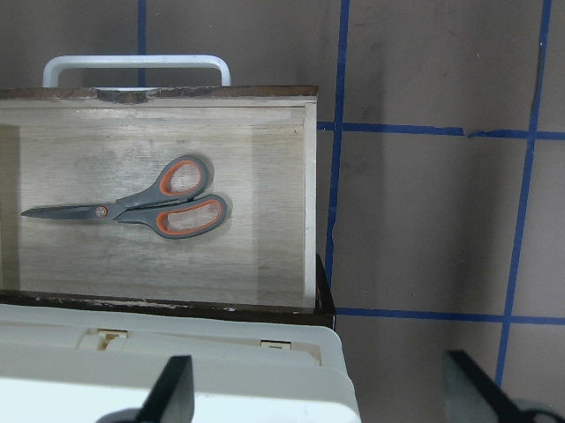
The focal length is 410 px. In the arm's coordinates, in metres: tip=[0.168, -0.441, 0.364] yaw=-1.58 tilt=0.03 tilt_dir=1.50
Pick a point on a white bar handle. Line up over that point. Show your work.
White bar handle: pixel (59, 63)
Going straight down, the gripper lands at: (306, 256)
Gap right in the picture ≈ -0.265 m
Gap up in the picture ≈ 0.199 m
Picture right, in the arm's axes = (cos(yaw), sin(yaw)) = (cos(-1.58), sin(-1.58)) = (-0.009, -1.000)
Picture up, in the arm's axes = (-sin(yaw), cos(yaw)) = (1.000, -0.009)
Move = gap right × picture right + gap up × picture up = -0.265 × (-0.009, -1.000) + 0.199 × (1.000, -0.009) = (0.201, 0.263) m
New position = tip + move = (0.168, -0.441) + (0.201, 0.263) = (0.369, -0.178) m
Length of the move = √(0.201² + 0.263²) = 0.331 m
Lined up already (within 0.02 m)? 0.331 ≥ 0.02, so no
